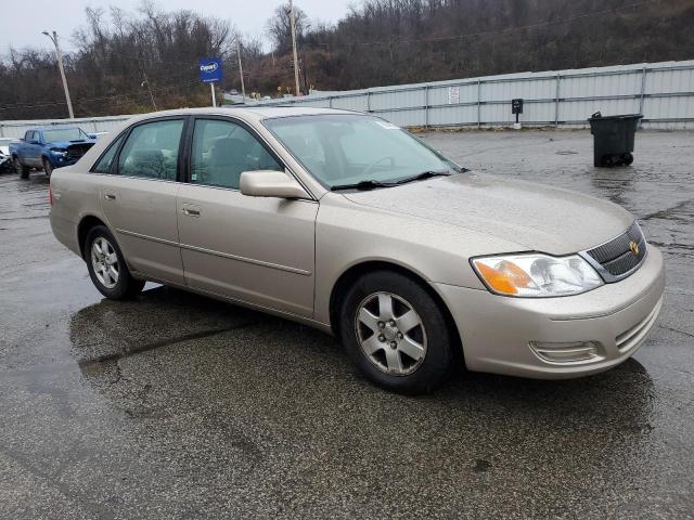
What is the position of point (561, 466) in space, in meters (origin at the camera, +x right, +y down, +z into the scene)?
(0.95, 0.92, 2.61)

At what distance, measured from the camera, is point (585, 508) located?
7.64 ft

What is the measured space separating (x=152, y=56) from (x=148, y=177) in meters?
75.7

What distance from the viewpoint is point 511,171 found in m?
12.7

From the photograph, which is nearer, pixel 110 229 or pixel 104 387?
pixel 104 387

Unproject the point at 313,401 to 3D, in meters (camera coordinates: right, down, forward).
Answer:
(-0.19, 0.79, 3.29)

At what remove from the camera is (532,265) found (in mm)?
2787

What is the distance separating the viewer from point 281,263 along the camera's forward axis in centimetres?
362

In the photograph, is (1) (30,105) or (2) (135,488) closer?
(2) (135,488)

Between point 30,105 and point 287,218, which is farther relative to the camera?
point 30,105

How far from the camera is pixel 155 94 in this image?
2761 inches

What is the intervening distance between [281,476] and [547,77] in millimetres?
23230

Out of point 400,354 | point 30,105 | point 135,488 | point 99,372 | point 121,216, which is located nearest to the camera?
point 135,488

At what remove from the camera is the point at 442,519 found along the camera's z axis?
2301 mm

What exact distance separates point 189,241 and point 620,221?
2.83 metres

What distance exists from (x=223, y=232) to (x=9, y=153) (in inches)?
919

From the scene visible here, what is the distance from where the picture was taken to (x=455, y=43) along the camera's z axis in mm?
78188

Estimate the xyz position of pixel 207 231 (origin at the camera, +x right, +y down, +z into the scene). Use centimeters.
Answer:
(-96, -20, 404)

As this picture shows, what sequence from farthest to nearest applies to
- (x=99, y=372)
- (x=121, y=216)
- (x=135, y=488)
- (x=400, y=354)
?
(x=121, y=216) > (x=99, y=372) > (x=400, y=354) > (x=135, y=488)

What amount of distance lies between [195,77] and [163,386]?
75.9 m

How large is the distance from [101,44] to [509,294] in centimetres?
7897

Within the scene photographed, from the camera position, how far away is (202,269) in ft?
13.7

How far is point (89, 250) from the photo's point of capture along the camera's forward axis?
5.31 m
